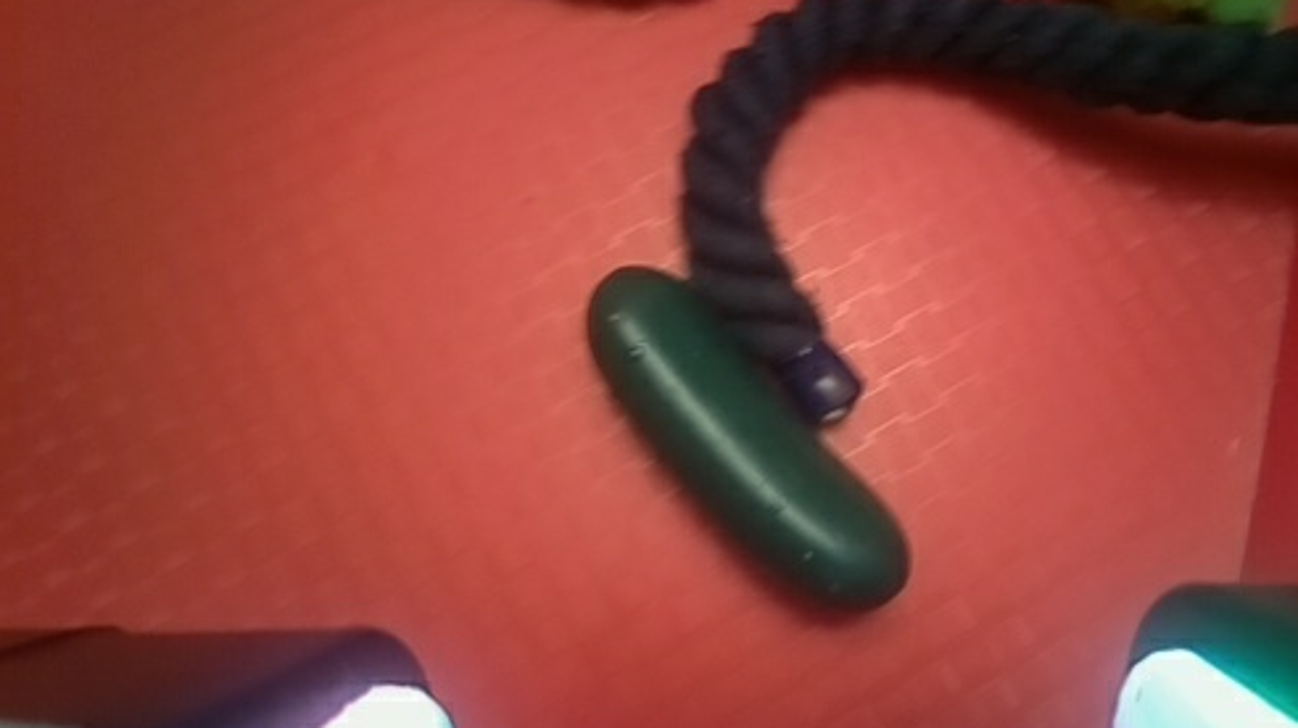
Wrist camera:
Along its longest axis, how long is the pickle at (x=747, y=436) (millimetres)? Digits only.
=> 74
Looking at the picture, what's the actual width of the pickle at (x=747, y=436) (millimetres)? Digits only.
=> 24
